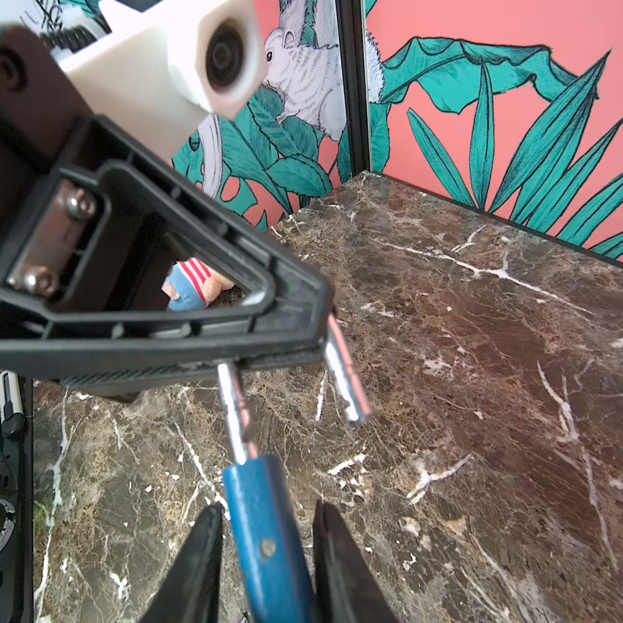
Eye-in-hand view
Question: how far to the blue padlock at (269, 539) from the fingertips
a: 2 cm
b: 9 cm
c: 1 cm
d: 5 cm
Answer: a

